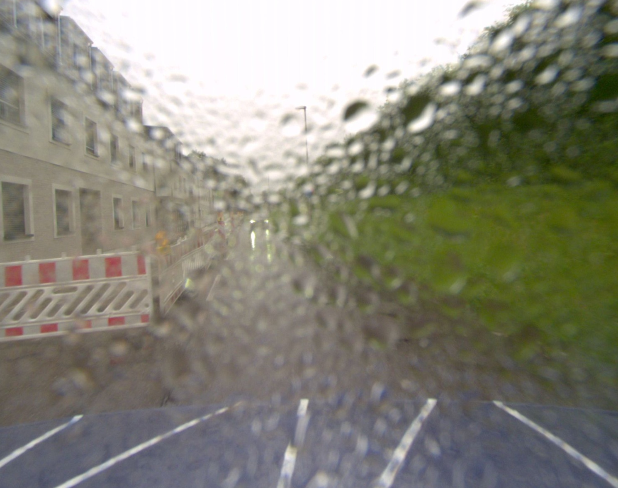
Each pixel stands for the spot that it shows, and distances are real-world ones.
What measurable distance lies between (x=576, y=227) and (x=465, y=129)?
5.64m

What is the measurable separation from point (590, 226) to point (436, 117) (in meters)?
7.06

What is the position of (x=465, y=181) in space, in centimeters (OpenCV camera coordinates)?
(541, -218, 1297)

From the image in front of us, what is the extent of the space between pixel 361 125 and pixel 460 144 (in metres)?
8.78

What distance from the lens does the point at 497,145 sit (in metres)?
10.0

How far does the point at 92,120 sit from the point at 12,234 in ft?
21.2

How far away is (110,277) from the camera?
4693mm

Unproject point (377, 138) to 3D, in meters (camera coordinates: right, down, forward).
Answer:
(3.25, -5.05, 17.61)

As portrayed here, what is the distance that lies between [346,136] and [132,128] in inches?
552

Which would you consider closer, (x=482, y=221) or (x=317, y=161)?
(x=482, y=221)

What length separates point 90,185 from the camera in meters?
13.8

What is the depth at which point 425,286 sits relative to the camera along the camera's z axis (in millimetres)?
7148

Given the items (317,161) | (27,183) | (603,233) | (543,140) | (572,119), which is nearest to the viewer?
(603,233)

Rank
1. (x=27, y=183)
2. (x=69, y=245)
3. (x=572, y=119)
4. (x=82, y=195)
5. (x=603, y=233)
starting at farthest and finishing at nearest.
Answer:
(x=82, y=195)
(x=69, y=245)
(x=27, y=183)
(x=572, y=119)
(x=603, y=233)

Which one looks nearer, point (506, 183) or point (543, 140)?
point (543, 140)

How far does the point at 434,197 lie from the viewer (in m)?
13.5

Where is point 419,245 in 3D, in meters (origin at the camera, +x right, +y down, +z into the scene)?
(2.82, 0.00, 9.75)

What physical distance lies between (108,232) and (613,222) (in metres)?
16.0

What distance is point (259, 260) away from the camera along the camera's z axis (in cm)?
1471

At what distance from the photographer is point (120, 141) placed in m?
17.3

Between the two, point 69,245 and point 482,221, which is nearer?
point 482,221

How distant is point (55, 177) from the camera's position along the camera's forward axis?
37.0 ft

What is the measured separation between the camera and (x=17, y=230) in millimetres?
9548
